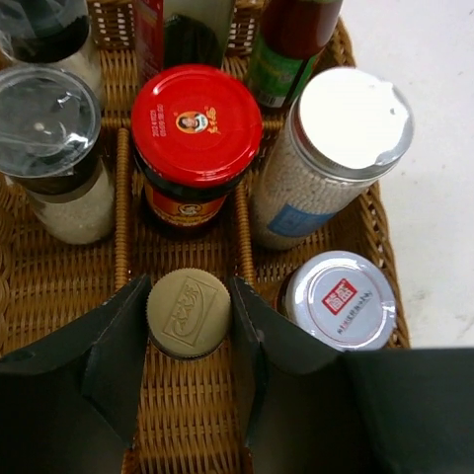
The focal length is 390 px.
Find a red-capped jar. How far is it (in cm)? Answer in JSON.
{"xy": [196, 118], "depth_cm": 19.3}
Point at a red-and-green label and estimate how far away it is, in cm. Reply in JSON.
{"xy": [277, 78], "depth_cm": 29.8}
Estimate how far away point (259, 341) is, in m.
0.083
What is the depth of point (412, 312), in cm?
32.7
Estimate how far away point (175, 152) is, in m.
0.187
